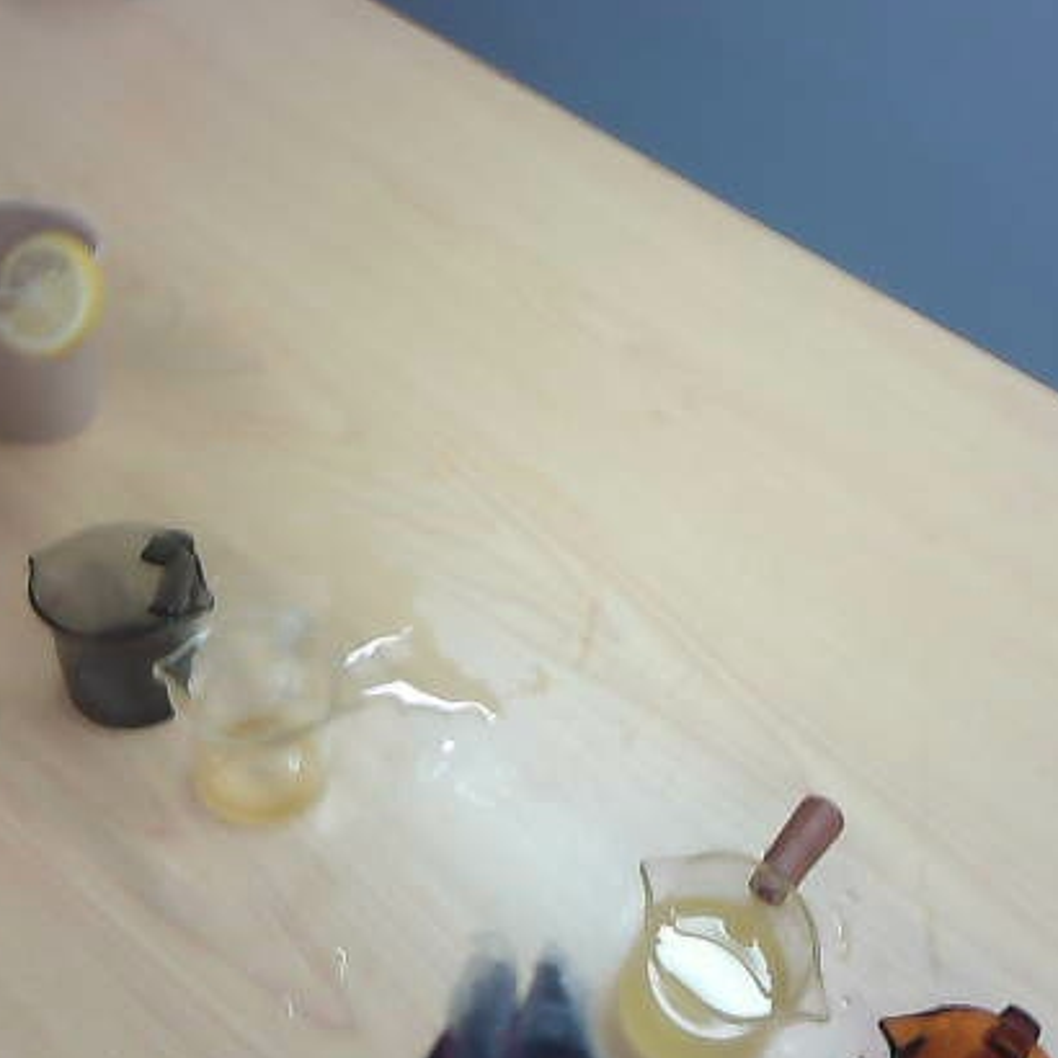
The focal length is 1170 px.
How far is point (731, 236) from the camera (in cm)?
82.2
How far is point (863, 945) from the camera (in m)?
0.460
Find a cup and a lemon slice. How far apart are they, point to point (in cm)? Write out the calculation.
Cup: at (27, 398), depth ≈ 53.6 cm
Lemon slice: at (55, 274), depth ≈ 49.2 cm
Difference across the image ≈ 5.8 cm
Depth difference = 53.6 - 49.2 = 4.4 cm
Distance = √(difference across the image² + depth difference²) = √(5.8² + 4.4²) = 7.3 cm
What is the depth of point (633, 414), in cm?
66.5
